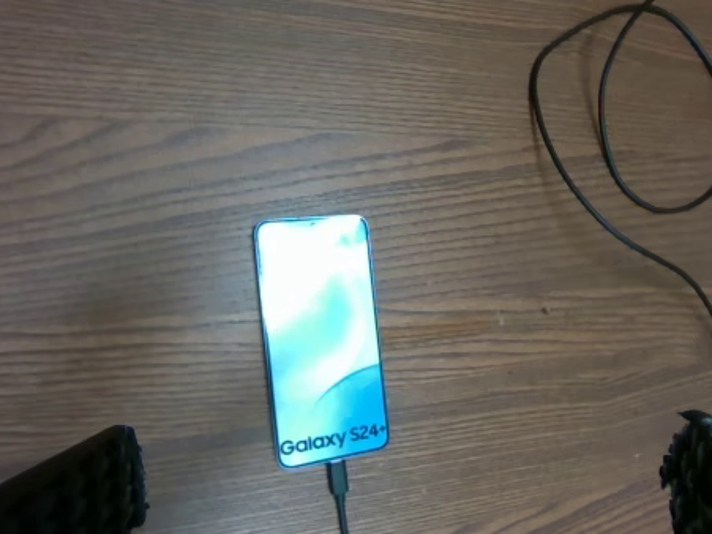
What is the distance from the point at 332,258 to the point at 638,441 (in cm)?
30.5

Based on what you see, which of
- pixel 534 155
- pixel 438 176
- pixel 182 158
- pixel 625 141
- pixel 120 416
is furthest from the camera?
pixel 625 141

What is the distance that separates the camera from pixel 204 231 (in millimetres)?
329

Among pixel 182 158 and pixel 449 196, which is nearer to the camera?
pixel 182 158

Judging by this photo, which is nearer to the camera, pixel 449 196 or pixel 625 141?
pixel 449 196

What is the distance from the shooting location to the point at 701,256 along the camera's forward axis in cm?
45.1

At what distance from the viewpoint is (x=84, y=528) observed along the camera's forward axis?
0.080 metres

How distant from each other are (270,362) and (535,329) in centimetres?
20.5

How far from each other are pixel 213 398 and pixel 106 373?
63mm

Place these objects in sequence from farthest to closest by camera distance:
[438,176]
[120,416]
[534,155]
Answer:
[534,155], [438,176], [120,416]

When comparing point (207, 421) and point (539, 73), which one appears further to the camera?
point (539, 73)

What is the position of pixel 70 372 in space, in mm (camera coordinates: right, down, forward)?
(-163, 60, 303)

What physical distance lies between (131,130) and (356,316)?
0.181m

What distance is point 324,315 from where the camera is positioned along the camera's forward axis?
1.111ft

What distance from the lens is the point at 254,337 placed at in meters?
0.333

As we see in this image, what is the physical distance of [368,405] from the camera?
0.342m

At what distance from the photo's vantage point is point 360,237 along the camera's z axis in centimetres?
34.9

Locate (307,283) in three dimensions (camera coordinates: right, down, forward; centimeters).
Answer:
(-3.1, 1.1, 33.7)

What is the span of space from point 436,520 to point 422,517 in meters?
0.012

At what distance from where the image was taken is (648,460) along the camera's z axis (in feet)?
1.363

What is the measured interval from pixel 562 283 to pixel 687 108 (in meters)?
0.225

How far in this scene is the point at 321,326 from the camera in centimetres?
33.7

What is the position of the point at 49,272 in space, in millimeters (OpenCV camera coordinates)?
(-174, 3, 303)
